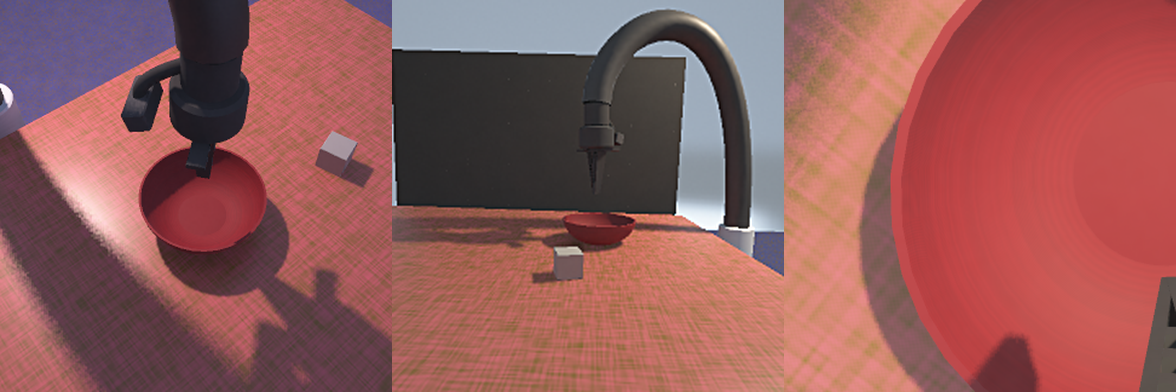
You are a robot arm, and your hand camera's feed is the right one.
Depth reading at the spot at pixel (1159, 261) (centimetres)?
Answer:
22.6
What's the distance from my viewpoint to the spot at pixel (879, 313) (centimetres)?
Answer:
25.3
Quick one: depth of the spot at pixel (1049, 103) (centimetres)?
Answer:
21.4
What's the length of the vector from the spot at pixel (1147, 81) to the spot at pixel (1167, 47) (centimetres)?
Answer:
1.3
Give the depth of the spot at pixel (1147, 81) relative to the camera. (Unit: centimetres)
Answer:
21.0
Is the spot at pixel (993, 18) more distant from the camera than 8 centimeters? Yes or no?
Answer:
yes
